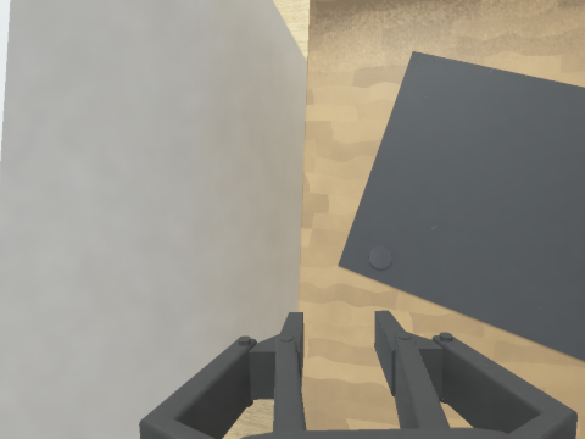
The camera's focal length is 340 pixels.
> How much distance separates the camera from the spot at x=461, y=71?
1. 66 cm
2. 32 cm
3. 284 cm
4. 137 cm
2. 32 cm
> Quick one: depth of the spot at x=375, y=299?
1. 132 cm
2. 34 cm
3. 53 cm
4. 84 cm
2. 34 cm
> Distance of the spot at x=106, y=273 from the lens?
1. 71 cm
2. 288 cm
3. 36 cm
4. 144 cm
3. 36 cm
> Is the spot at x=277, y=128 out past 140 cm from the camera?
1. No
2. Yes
1. No
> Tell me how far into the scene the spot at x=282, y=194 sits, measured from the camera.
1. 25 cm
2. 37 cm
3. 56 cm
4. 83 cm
4. 83 cm
